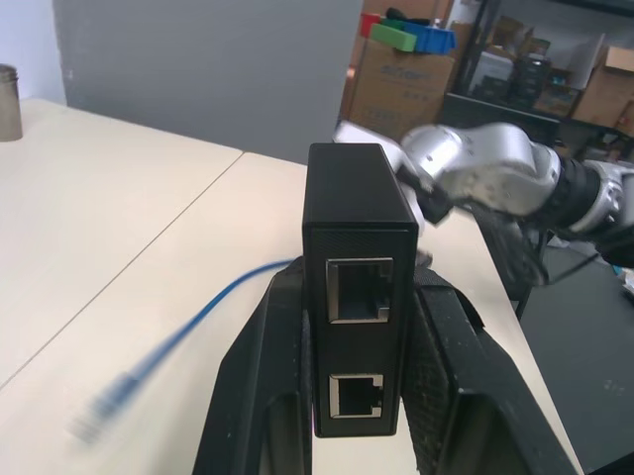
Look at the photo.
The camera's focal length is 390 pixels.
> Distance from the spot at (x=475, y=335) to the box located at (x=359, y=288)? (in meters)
I'd say 0.021 m.
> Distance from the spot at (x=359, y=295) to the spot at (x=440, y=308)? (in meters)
I'd say 0.015 m.
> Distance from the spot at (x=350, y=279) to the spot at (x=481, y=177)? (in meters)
I'd say 0.275 m.
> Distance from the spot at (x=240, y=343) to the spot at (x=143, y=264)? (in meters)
I'd say 0.346 m.
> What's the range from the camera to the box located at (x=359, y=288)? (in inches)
The camera is 2.8 in from the box located at (x=359, y=288).
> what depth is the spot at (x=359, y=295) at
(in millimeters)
Approximately 72 mm.
